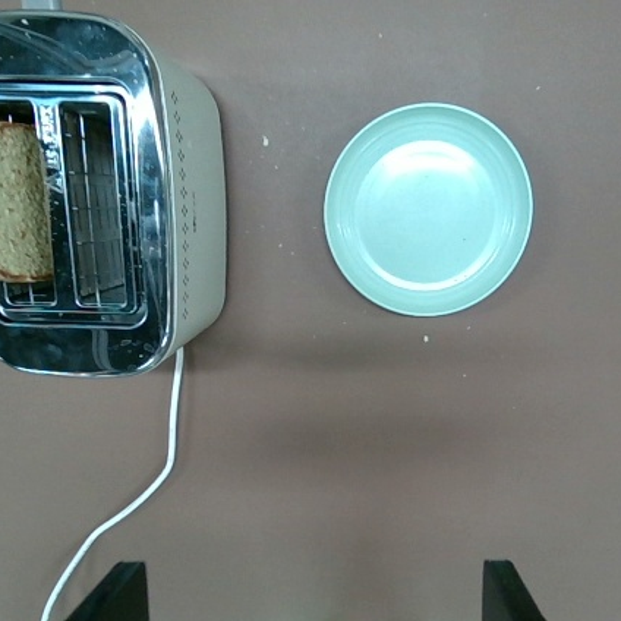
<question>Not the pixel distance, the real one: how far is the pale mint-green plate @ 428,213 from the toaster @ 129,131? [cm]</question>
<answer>28.8</answer>
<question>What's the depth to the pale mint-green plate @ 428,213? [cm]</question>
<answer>56.0</answer>
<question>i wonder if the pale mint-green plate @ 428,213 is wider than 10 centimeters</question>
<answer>Yes.</answer>
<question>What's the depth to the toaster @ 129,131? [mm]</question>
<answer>381</answer>
